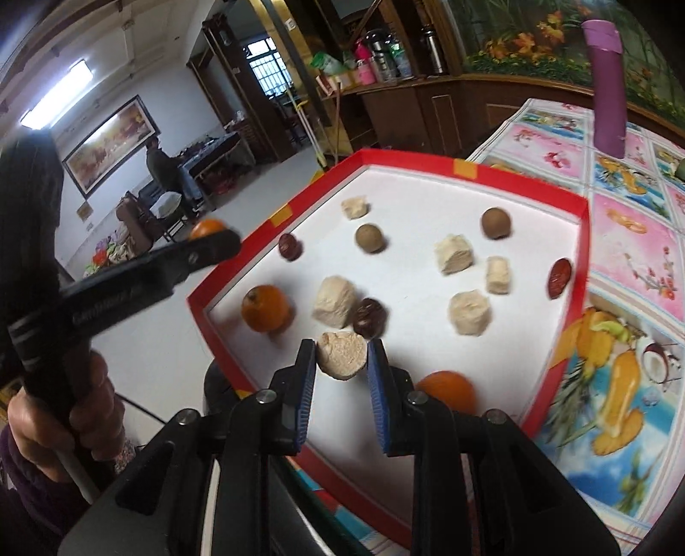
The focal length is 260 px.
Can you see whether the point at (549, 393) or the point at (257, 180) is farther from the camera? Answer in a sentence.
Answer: The point at (257, 180) sits farther back.
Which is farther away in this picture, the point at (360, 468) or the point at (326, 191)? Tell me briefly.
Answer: The point at (326, 191), by depth.
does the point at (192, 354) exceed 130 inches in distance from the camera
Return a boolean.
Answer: false
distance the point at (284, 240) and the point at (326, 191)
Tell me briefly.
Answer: Roughly 3.4 inches.
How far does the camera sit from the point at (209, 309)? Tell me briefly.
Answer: 9.1 inches or so.
